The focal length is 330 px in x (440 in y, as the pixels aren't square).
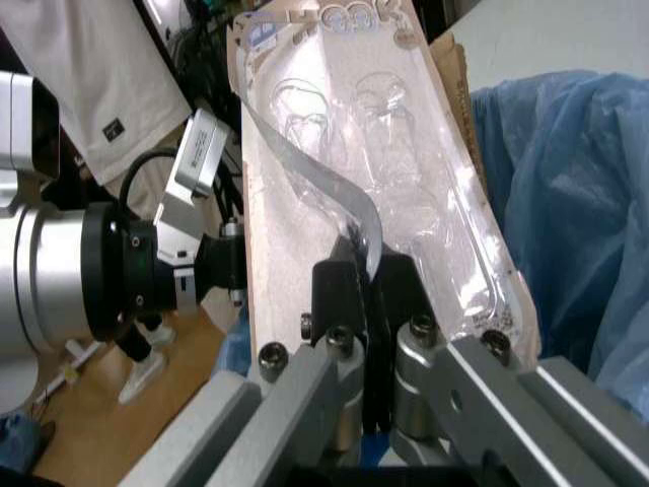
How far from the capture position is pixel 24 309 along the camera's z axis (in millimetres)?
175

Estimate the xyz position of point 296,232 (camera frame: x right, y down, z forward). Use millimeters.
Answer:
(-11, -4, 153)

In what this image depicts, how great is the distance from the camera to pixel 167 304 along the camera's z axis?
21.2 centimetres

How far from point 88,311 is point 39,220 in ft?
0.15

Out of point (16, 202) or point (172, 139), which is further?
point (172, 139)

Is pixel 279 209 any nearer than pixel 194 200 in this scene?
Yes

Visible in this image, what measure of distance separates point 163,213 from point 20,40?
0.96 metres

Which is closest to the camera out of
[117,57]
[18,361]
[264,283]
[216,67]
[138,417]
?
[264,283]

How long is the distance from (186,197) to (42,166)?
3.22 inches

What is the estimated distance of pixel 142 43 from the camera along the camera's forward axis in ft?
3.00

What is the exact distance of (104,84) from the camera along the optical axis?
89.5 cm

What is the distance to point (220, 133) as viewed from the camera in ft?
0.75

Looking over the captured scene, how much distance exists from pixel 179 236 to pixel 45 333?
8.3 centimetres

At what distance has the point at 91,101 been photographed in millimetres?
897

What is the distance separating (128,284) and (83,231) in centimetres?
3.3

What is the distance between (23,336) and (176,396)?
1.53 m

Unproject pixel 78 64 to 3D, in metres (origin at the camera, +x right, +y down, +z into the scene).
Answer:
(-0.640, -0.356, 0.863)

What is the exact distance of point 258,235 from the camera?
6.10 inches

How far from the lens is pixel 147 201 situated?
3.326 feet

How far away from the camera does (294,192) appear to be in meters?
0.16

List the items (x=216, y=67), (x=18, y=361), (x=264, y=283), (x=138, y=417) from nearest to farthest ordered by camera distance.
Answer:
(x=264, y=283), (x=18, y=361), (x=138, y=417), (x=216, y=67)

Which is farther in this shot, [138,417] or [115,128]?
[138,417]

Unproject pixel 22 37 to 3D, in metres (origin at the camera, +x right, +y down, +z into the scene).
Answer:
(-0.739, -0.385, 0.813)
